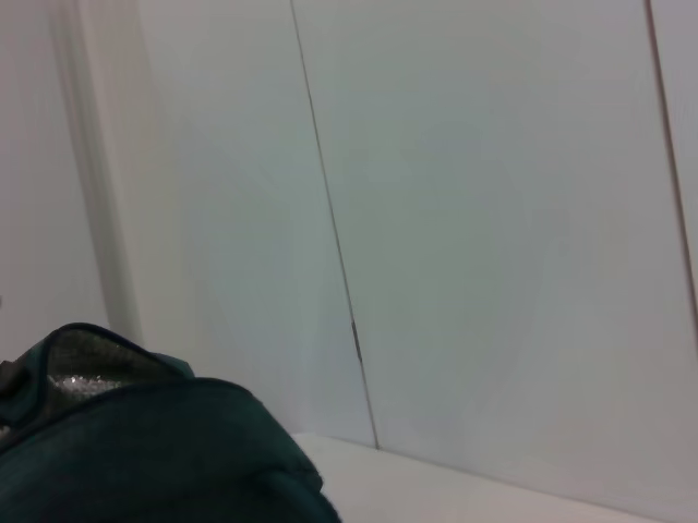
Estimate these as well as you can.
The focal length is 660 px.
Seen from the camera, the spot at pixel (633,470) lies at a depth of 52.5 cm.
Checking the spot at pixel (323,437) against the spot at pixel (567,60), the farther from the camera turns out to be the spot at pixel (323,437).
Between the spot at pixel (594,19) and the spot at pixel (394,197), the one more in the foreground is the spot at pixel (594,19).
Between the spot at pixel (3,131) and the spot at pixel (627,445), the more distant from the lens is the spot at pixel (3,131).
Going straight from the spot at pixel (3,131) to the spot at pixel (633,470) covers 120.1 cm.
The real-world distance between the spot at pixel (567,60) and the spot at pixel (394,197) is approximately 19.8 cm.
